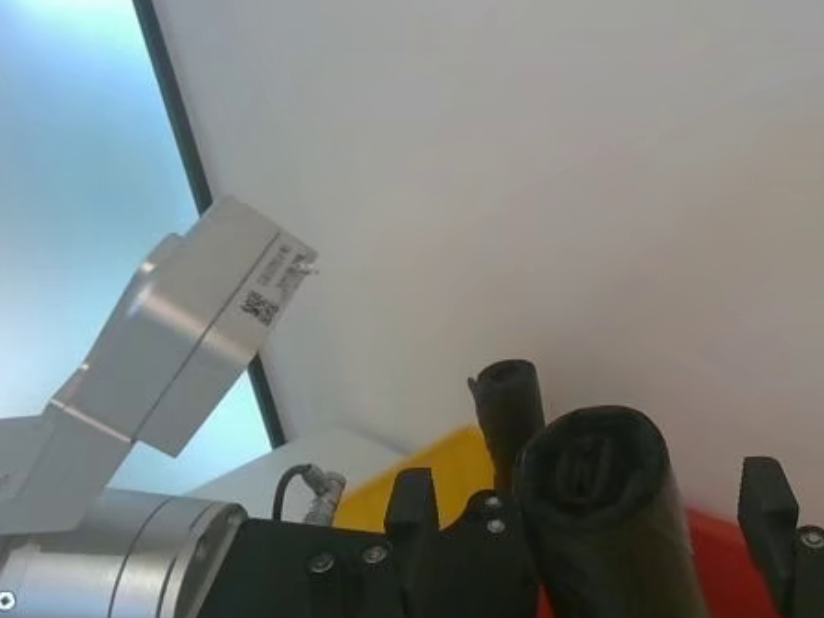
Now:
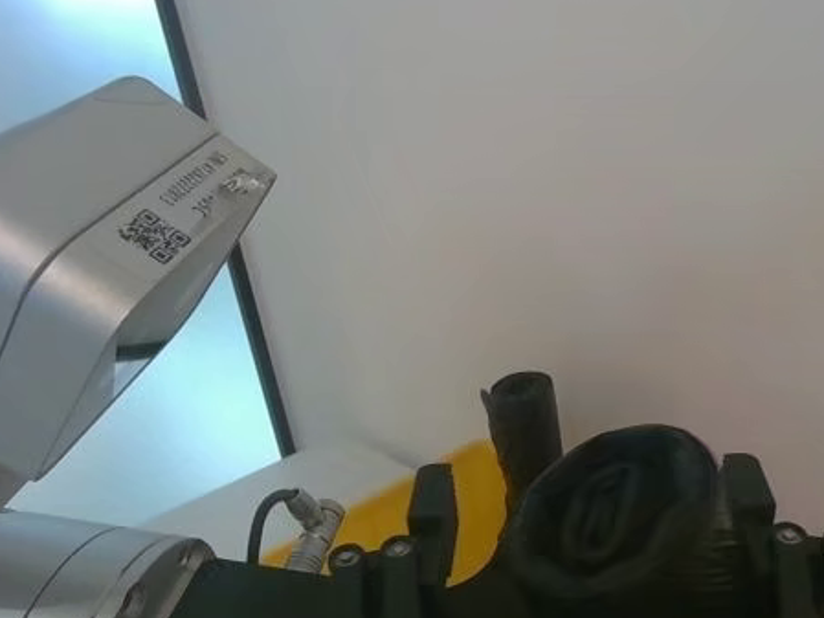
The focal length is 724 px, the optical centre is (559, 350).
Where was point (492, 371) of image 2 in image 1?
[475, 362]
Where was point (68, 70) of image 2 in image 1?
[48, 71]
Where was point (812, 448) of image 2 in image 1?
[777, 424]
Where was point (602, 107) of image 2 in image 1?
[576, 107]
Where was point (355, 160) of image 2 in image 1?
[338, 157]
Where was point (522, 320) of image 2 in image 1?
[504, 309]
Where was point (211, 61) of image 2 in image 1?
[192, 60]
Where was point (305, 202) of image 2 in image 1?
[290, 198]
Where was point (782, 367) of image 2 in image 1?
[748, 349]
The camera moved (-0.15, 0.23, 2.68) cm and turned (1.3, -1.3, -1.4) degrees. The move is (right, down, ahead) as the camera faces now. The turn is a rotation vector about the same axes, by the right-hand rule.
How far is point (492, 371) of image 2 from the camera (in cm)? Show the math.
Same point in image 1: (475, 362)
Lens distortion: small
Without the rotation = (475, 362) rotated by (-1.3, 1.3, 1.4) degrees = (491, 377)
Parallax in y = 377 − 371 = 6 px, too small to triangulate
Estimated depth ≈ 59.2 cm
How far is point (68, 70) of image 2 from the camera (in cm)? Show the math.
Same point in image 1: (48, 71)
Lens distortion: small
Without the rotation = (48, 71) rotated by (-1.3, 1.3, 1.4) degrees = (83, 82)
Parallax in x = 83 − 68 = 15 px
Pixels from centre = 83 − 559 = -476 px
Depth = (focal length × move right − pixels from centre × move ahead) ÷ parallax = (724 × (-0.15) − (-476) × 2.68) ÷ 15 = (-108.6 − (-1275.68)) ÷ 15 = 1167.08 ÷ 15 = 77.8 cm
